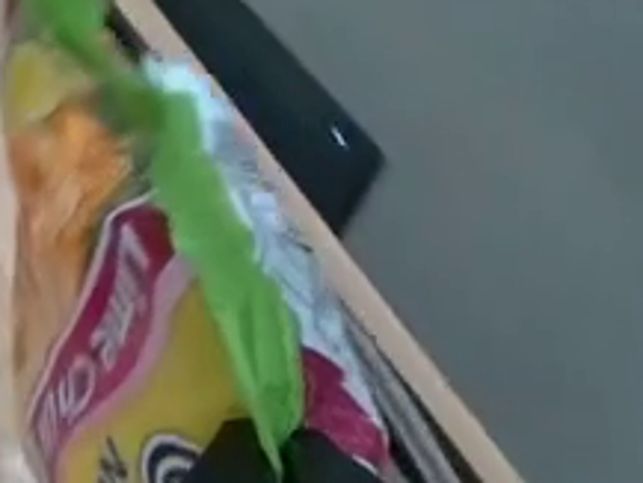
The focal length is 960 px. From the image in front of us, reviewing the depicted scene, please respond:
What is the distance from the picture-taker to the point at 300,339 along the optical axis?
4.50 inches

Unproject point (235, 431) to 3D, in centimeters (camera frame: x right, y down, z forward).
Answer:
(-1.0, 2.1, 10.3)

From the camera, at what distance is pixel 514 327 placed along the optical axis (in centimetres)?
154.8

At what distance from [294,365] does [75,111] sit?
0.056 metres

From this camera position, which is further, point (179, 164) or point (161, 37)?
point (161, 37)

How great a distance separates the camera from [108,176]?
134 mm

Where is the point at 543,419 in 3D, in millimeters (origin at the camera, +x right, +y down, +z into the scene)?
(328, 270, 1498)

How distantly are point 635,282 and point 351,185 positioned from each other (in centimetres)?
88.3

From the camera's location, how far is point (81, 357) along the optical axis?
0.442 ft

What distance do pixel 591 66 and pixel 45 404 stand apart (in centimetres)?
177.8

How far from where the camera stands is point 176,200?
0.127 meters

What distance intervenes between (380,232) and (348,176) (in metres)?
0.641

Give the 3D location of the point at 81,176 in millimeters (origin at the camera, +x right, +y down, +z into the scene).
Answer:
(-35, -9, 137)

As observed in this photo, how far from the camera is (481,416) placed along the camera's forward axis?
1.472 meters

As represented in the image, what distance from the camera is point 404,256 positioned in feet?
5.068

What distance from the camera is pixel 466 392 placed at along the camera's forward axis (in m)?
1.480

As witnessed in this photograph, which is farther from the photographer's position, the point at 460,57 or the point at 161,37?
the point at 460,57

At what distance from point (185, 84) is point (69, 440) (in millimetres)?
55

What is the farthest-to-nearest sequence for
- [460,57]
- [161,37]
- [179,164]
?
1. [460,57]
2. [161,37]
3. [179,164]

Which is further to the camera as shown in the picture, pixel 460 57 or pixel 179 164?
pixel 460 57

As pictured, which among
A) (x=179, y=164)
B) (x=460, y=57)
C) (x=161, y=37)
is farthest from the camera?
(x=460, y=57)

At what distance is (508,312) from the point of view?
1.555 metres

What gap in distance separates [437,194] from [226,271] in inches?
59.27
